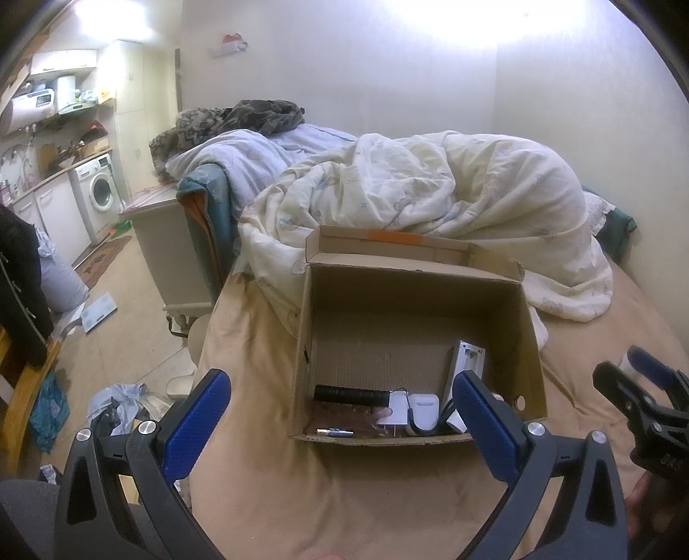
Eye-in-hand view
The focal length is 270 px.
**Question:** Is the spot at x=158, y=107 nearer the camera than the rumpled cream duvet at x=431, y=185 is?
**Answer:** no

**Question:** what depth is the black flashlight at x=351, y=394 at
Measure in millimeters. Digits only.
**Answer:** 290

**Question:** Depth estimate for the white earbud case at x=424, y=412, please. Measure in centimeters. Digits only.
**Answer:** 29.4

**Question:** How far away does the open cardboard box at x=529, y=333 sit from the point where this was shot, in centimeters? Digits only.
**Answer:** 27.5

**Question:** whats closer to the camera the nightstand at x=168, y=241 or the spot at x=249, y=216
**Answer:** spot at x=249, y=216

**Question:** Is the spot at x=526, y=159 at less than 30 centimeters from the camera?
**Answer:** no

